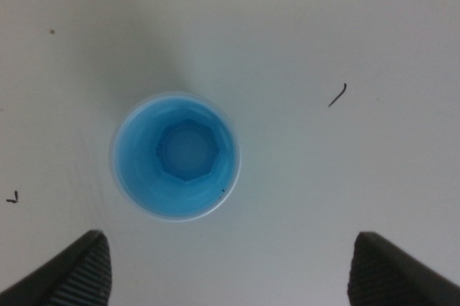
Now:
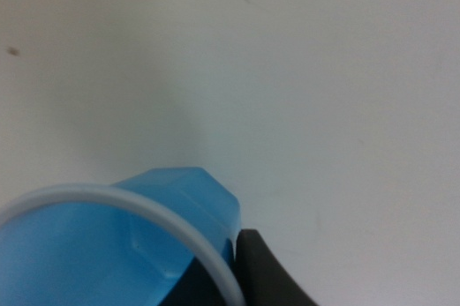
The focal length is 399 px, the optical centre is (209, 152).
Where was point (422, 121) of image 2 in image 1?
[293, 49]
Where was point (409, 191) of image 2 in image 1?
[290, 95]
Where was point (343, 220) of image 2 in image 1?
[250, 117]
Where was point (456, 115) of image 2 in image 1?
[314, 44]
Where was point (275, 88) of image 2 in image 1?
[199, 34]
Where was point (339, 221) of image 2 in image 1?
[248, 119]
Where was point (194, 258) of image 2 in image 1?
on the gripper
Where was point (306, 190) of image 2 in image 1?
[225, 99]
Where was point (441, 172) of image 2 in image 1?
[309, 81]
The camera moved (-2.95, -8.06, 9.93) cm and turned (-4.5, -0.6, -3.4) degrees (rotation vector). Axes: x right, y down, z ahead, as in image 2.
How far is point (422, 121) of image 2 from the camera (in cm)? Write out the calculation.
In image 1: (293, 49)
Lens distortion: small
Without the rotation = (293, 49) rotated by (4.5, 0.6, 3.4) degrees = (306, 20)
Parallax in x = 306 − 422 = -116 px
Pixels from centre = 306 − 209 = 97 px
Depth = (focal length × move right − pixels from centre × move ahead) ÷ parallax = (399 × (-2.95) − 97 × 9.93) ÷ (-116) = (-1177.05 − 963.21) ÷ (-116) = -2140.26 ÷ (-116) = 18.5 cm
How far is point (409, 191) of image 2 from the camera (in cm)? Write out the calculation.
In image 1: (290, 95)
Lens distortion: small
Without the rotation = (290, 95) rotated by (4.5, 0.6, 3.4) degrees = (300, 68)
Parallax in y = 68 − 191 = -123 px
Pixels from centre = 68 − 152 = -84 px
Depth = (focal length × move down − pixels from centre × move ahead) ÷ parallax = (399 × (-8.06) − (-84) × 9.93) ÷ (-123) = (-3215.94 − (-834.12)) ÷ (-123) = -2381.82 ÷ (-123) = 19.4 cm
